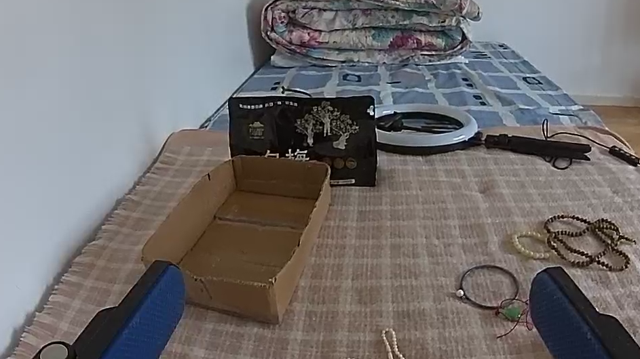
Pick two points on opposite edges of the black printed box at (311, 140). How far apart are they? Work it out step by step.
Actual span: about 24.2 cm
Edge pixels: (228, 139), (377, 141)
Span in pixels = sqrt((377 - 228)^2 + (141 - 139)^2) = 149 px
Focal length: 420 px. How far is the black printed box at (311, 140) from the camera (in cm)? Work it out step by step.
Depth = focal length * actual span / span in pixels = 420 * 24.2 / 149 = 68.2 cm
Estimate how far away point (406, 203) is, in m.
0.623
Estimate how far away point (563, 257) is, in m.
0.478
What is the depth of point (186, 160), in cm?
76.5
